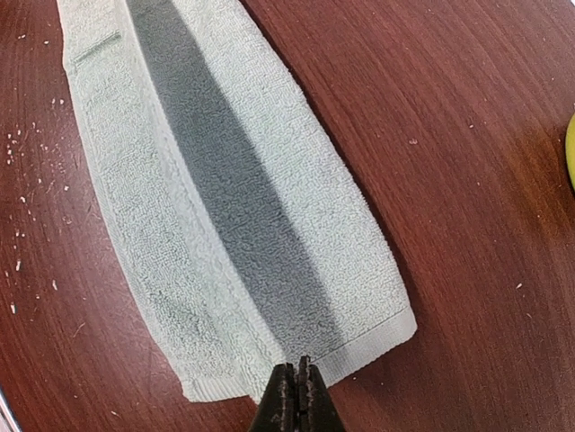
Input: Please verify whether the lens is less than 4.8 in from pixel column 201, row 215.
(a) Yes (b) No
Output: b
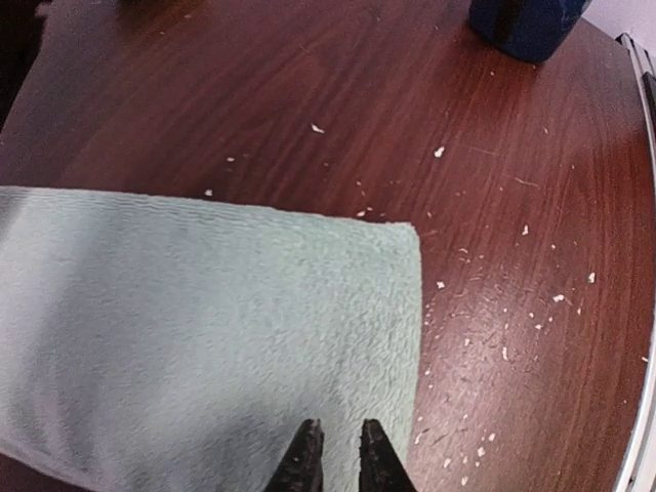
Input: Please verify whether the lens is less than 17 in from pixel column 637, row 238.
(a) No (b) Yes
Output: b
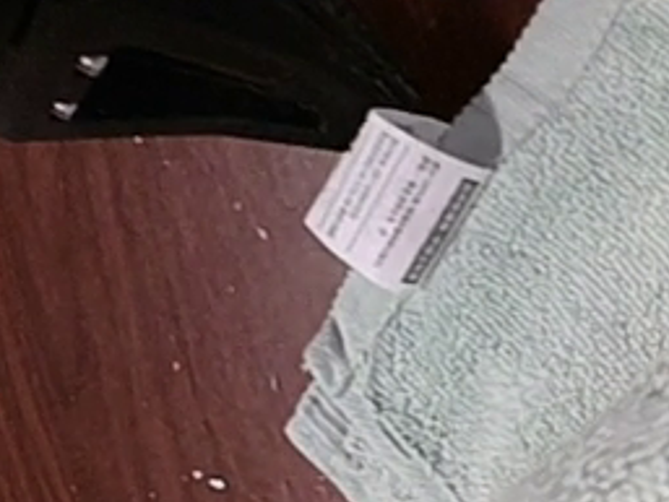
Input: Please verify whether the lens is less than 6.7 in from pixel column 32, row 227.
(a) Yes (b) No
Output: b
